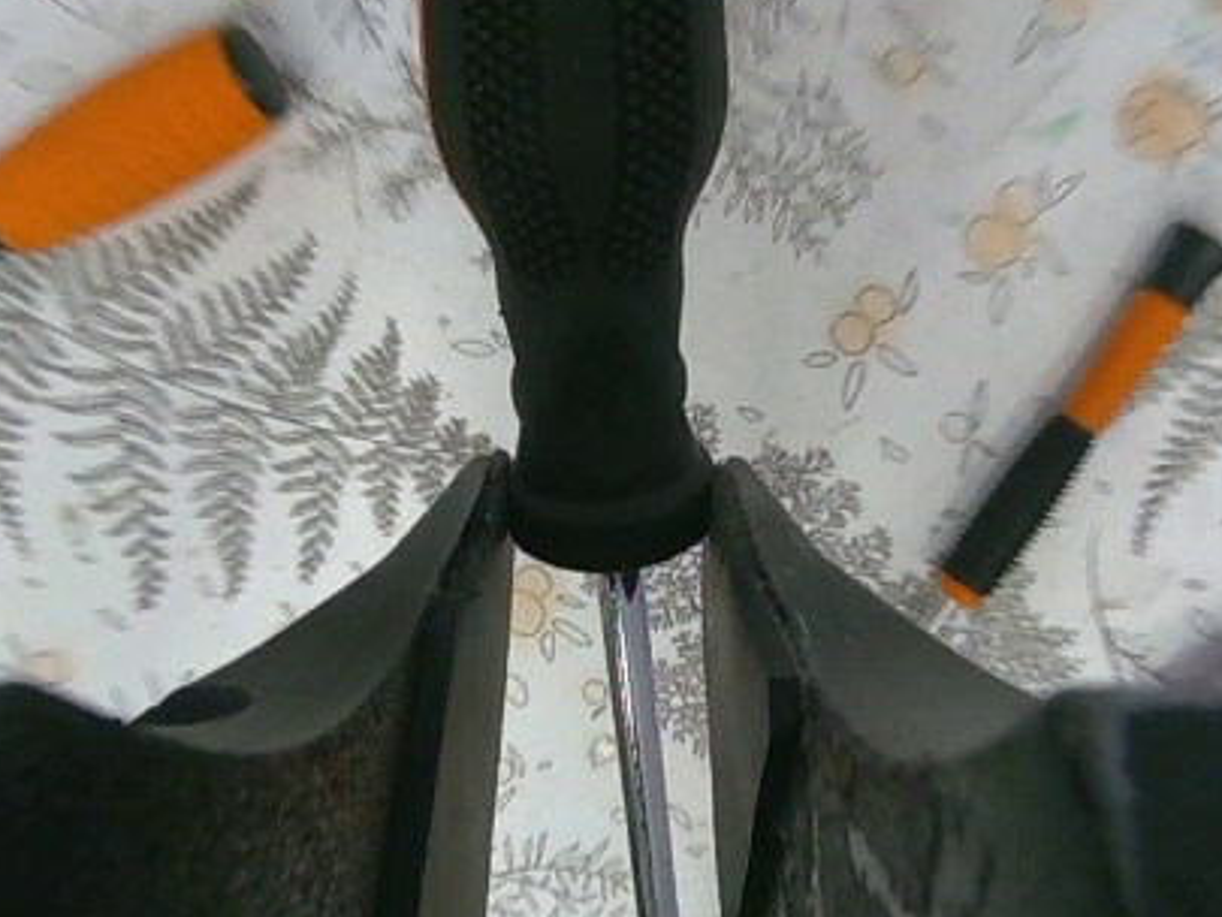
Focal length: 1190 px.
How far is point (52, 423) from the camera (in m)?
0.26
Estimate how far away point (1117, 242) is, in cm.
25.7
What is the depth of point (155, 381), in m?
0.26
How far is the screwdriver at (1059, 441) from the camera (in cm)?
25.2
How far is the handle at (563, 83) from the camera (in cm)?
11.3
